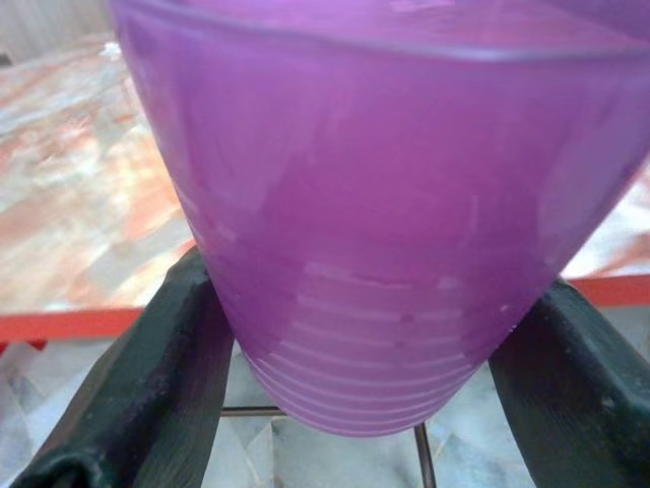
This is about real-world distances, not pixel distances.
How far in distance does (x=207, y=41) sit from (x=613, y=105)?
4.6 centimetres

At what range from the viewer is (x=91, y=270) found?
21.7 centimetres

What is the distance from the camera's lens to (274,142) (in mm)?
49

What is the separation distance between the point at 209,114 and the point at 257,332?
3.7cm

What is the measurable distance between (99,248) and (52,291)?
3.2cm

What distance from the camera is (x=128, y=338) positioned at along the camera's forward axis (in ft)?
0.200

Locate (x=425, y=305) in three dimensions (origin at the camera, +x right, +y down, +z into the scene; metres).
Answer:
(0.013, 0.009, 0.055)

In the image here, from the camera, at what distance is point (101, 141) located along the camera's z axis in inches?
14.82

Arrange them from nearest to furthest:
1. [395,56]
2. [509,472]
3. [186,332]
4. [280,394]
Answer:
1. [395,56]
2. [186,332]
3. [280,394]
4. [509,472]

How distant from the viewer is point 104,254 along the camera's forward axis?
0.225m

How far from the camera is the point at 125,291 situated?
206 mm

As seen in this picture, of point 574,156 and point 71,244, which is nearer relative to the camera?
point 574,156

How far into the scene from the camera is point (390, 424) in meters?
0.085

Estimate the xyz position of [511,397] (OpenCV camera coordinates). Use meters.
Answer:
(0.034, 0.030, 0.076)

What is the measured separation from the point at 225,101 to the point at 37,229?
267mm

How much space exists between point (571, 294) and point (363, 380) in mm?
38

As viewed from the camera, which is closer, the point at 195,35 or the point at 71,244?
the point at 195,35

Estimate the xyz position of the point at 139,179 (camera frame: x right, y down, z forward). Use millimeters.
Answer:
(-140, -42, 301)

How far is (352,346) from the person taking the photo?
0.061 meters

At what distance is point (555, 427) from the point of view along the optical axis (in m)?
0.065

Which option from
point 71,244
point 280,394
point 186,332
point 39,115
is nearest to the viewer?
point 186,332

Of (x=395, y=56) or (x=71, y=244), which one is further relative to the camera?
(x=71, y=244)

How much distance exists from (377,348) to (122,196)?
26.8cm
